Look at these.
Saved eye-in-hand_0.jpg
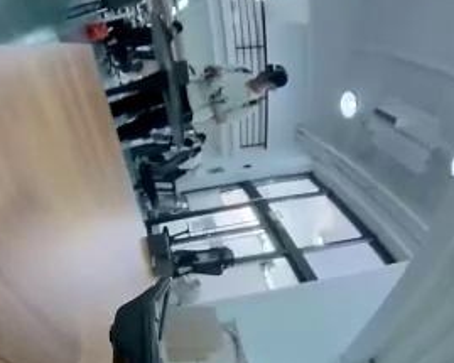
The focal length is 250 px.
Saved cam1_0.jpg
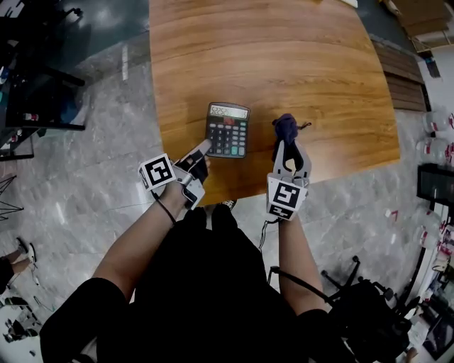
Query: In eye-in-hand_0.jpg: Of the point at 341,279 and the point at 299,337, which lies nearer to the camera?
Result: The point at 299,337 is closer to the camera.
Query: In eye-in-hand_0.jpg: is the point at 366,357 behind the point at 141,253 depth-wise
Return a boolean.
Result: true
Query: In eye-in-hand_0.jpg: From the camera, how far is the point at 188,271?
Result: I'd estimate 9.2 ft.
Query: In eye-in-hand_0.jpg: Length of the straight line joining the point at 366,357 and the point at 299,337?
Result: roughly 2.8 ft
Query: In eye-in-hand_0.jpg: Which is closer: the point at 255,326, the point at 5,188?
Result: The point at 5,188, by the look of it.
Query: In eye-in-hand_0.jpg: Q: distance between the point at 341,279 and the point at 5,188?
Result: Best guess: 14.2 ft.
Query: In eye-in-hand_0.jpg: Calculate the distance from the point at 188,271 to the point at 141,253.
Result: It comes to 7.3 ft.
